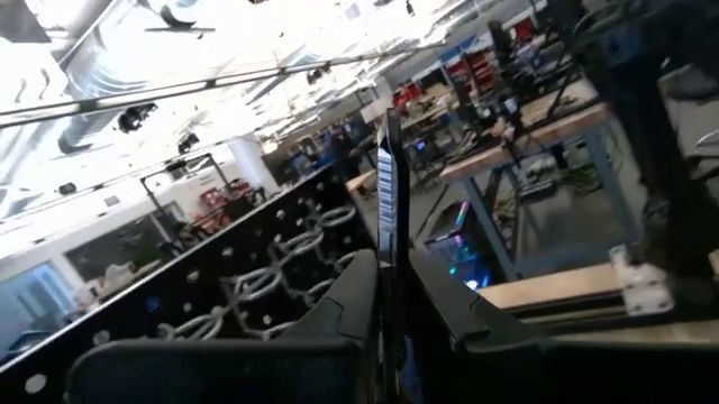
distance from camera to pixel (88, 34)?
2.66 metres.
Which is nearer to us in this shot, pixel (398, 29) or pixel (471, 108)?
Pixel (471, 108).
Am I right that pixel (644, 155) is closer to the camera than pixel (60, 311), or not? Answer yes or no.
Yes.
